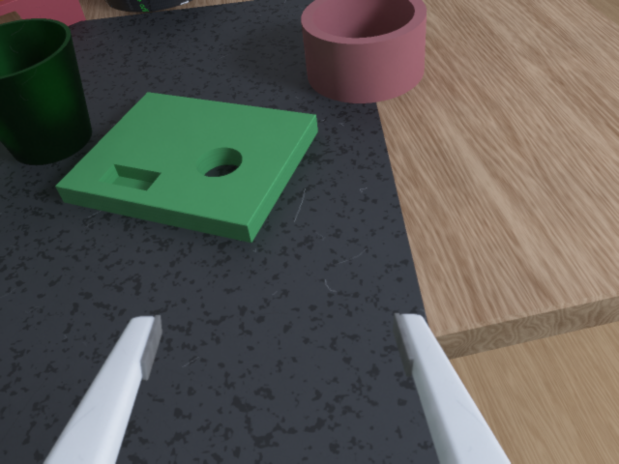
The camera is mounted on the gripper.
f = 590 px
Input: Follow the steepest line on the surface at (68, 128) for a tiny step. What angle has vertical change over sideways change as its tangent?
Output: 81°
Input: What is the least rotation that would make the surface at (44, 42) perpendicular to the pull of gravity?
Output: 80°
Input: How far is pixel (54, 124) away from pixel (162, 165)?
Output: 0.086 meters
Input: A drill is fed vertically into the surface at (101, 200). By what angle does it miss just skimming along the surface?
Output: 1°
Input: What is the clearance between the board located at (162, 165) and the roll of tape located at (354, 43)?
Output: 0.040 meters
